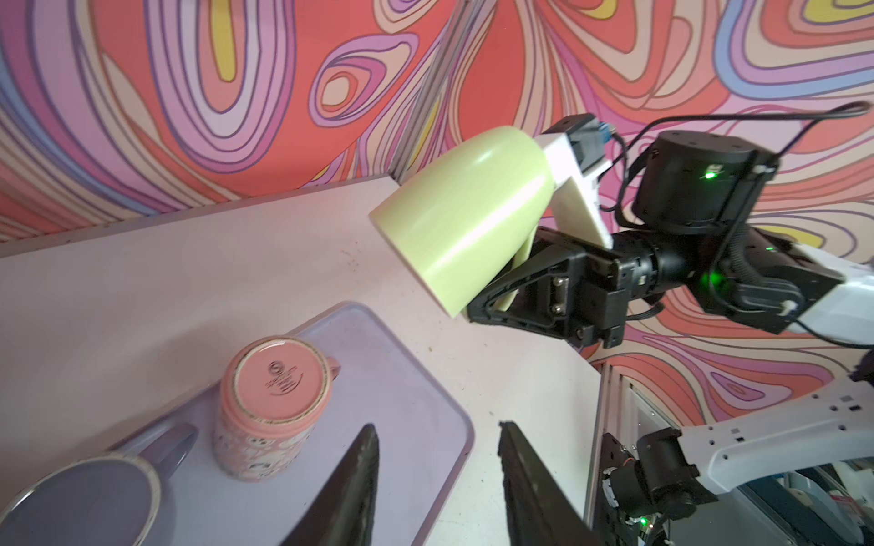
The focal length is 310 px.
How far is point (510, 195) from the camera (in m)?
0.173
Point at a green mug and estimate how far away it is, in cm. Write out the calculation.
Position in the image: (463, 222)
Edges: (409, 266), (545, 153)
Size in pixels = √((545 - 409)² + (266 - 153)²) = 177 px
Real size ≈ 10.3 cm
Depth = focal length × real size / size in pixels = 310 × 10.3 / 177 = 18.0 cm
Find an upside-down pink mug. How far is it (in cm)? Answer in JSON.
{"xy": [274, 401], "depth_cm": 24.8}
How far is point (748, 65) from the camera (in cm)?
48.2
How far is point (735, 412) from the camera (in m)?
0.653
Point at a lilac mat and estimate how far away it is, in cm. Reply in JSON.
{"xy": [406, 378], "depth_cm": 45.3}
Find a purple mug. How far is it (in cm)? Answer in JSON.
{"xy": [80, 501], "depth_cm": 18.9}
